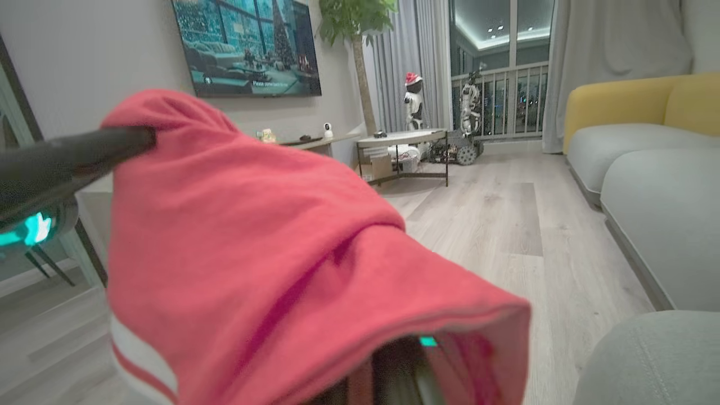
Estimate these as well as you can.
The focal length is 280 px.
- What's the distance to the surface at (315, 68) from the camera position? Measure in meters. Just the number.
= 2.453
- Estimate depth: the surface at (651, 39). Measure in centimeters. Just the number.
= 223.9
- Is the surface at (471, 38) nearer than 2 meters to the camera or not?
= nope
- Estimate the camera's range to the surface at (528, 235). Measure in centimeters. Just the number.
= 134.6
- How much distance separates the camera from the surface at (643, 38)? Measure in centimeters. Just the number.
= 227.4
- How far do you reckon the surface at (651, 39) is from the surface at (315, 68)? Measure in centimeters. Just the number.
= 285.0
